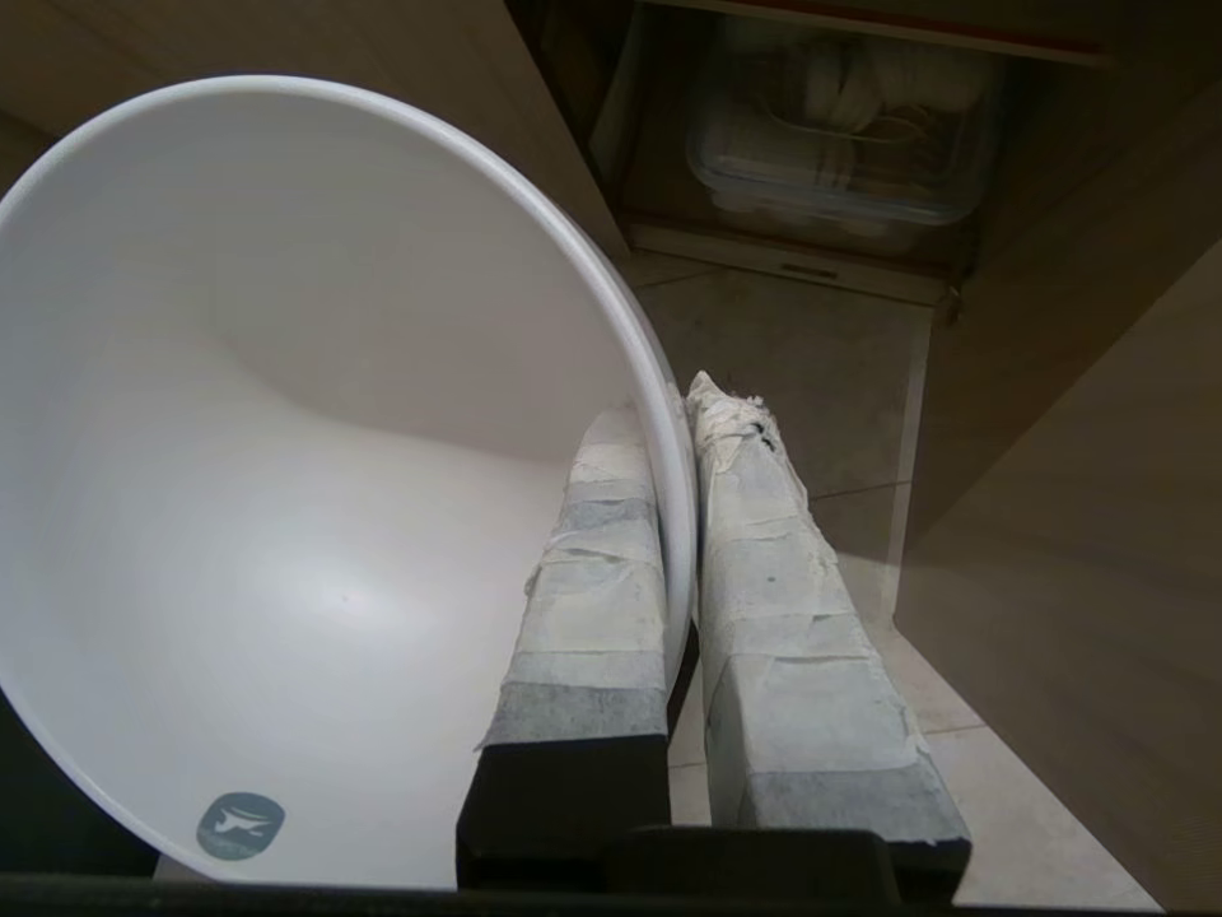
How far should the jaws open to grab the small grey sticker in cm?
About 1.2 centimetres across.

What's the 3D distance the white bowl to the small grey sticker in cm?
Approximately 6.0 centimetres.

Which is the closer of the two, the white bowl or the small grey sticker?
The small grey sticker.

